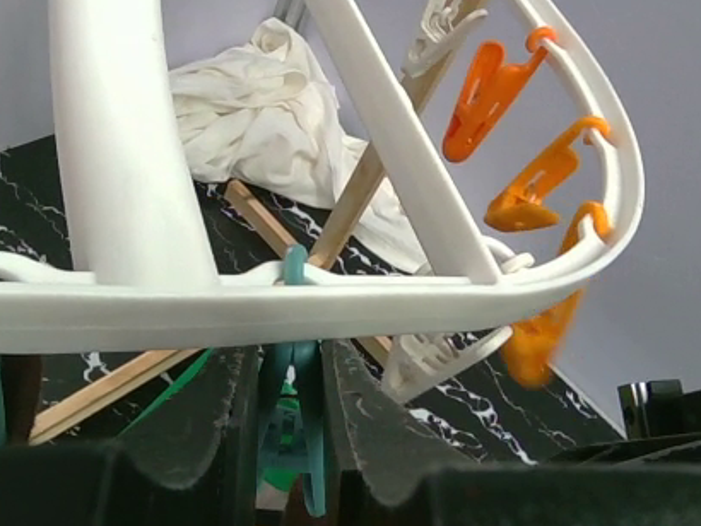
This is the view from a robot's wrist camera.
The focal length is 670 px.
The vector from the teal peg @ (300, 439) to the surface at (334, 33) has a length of 0.129 metres.
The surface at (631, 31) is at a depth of 0.618 metres.
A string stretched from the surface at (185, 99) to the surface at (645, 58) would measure 0.451 metres.
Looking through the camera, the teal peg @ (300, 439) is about 0.134 metres away.
